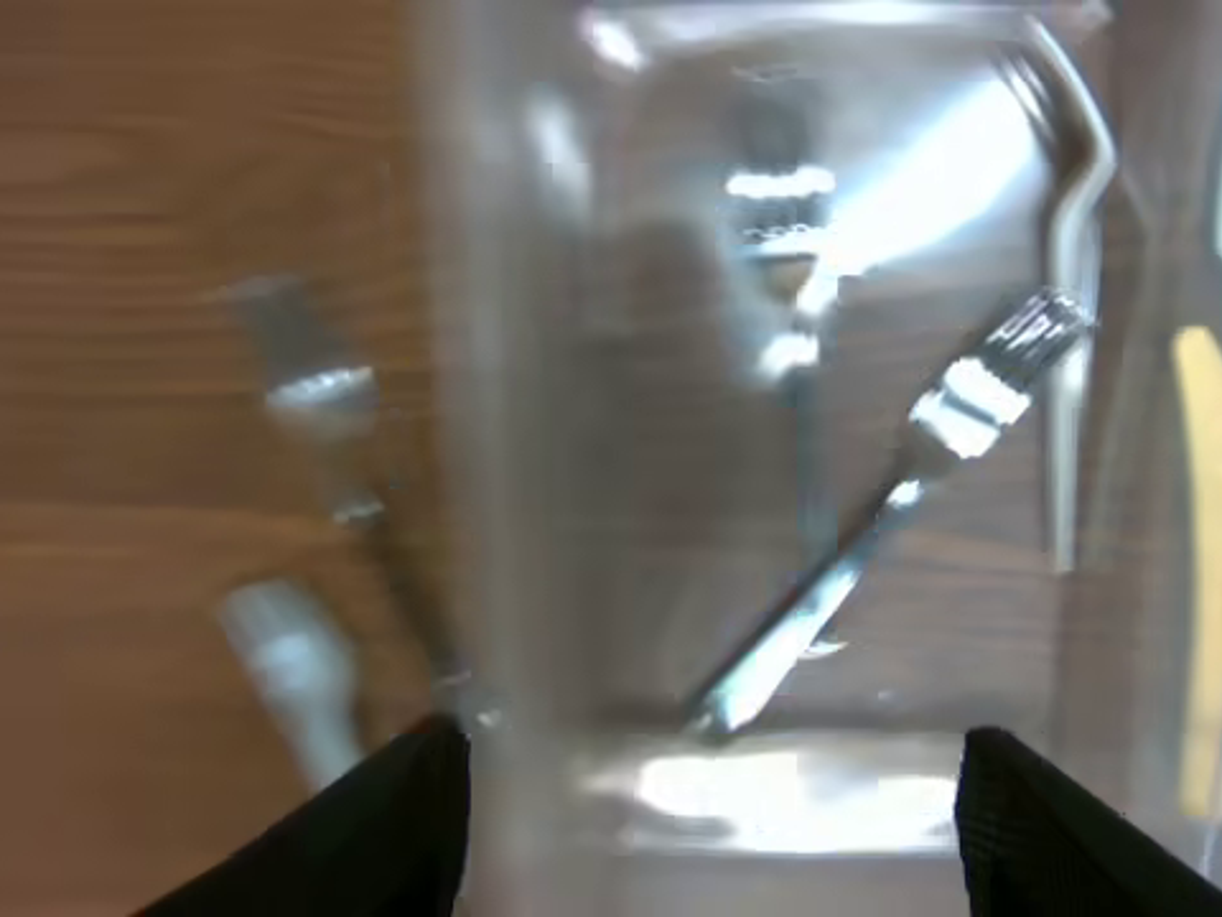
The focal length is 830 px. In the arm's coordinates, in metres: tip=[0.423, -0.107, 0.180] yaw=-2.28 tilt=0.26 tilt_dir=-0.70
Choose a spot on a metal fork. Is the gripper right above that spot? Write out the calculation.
Metal fork: pixel (973, 403)
Going straight down, the gripper lands at: (718, 451)
Error right in the picture ≈ 0.083 m
Error up in the picture ≈ 0.017 m
Picture right, in the arm's axes = (cos(yaw), sin(yaw)) = (cos(-2.28), sin(-2.28)) = (-0.651, -0.759)
Picture up, in the arm's axes = (-sin(yaw), cos(yaw)) = (0.759, -0.651)
Move = error right × picture right + error up × picture up = 0.083 × (-0.651, -0.759) + 0.017 × (0.759, -0.651) = (-0.041, -0.074) m
New position = tip + move = (0.423, -0.107) + (-0.041, -0.074) = (0.382, -0.181) m
Length of the move = √((-0.041)² + (-0.074)²) = 0.085 m
Lined up (within 0.02 m)? 0.085 ≥ 0.02, so no
